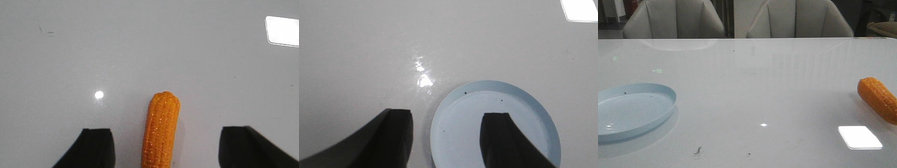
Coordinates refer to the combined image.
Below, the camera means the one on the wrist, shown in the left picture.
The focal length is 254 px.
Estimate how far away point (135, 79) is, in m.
0.43
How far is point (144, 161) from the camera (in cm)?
32.3
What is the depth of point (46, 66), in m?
0.44
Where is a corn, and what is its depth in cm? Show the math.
Location: (160, 141)
Edges: (143, 139), (174, 144)
Size in pixels = sqrt((174 - 143)^2 + (144 - 139)^2) = 31 px
Real size: about 4.2 cm
Depth = focal length * real size / size in pixels = 254 * 4.2 / 31 = 34.4 cm
